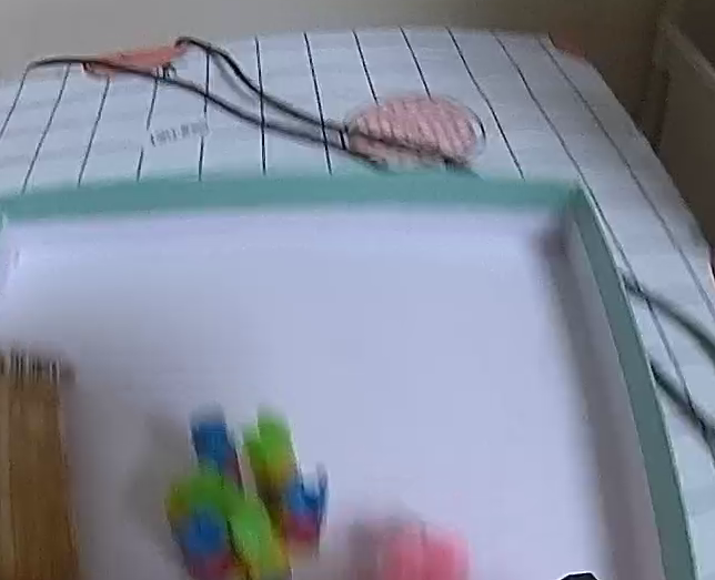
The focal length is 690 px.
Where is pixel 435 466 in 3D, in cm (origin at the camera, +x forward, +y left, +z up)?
(19.9, -2.4, -5.2)

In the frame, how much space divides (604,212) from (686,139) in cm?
20.1

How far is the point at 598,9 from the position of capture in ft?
1.432

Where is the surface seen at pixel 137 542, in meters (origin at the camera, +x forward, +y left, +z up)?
(0.178, 0.062, -0.072)

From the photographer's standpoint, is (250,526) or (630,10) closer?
(250,526)

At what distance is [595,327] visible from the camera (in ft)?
0.743

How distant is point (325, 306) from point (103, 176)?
0.453ft

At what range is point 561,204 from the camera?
0.828 ft

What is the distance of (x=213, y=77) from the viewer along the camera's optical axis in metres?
0.364

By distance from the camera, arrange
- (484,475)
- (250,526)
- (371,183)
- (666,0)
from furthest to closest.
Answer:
(666,0)
(371,183)
(484,475)
(250,526)

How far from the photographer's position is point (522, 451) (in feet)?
0.665

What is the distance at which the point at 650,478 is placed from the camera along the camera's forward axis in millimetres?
177

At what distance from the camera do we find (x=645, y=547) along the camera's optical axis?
172 mm

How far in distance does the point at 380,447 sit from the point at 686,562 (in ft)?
0.318

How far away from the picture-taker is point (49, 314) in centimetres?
23.7

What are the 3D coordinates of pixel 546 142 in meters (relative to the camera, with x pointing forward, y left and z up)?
(0.325, -0.095, 0.074)

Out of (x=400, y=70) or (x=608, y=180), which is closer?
(x=608, y=180)

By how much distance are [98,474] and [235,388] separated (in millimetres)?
52

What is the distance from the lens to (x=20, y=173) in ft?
1.012

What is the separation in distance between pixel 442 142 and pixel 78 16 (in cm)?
26.2

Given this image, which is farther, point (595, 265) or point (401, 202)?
point (401, 202)

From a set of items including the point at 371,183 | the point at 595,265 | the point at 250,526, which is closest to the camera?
the point at 250,526

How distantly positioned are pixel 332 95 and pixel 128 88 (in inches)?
4.59
